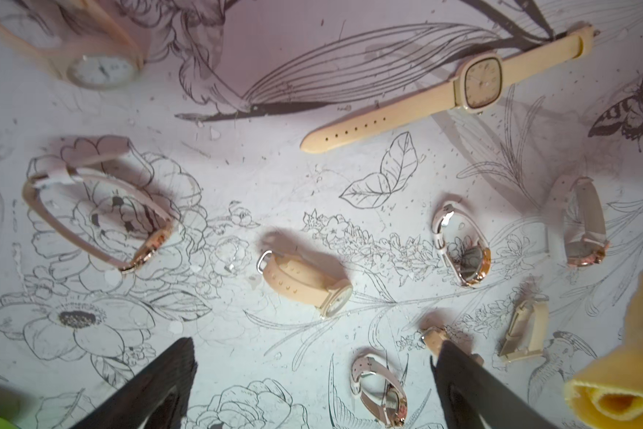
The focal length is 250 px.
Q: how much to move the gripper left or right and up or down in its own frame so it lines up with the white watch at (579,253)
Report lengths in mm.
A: Right 232 mm, down 37 mm
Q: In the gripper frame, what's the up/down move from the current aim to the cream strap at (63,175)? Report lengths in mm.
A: Up 46 mm
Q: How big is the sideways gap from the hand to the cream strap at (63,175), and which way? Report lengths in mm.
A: Left 136 mm
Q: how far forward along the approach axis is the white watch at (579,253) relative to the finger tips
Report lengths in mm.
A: 115 mm
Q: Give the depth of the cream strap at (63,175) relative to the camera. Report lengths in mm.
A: 132 mm
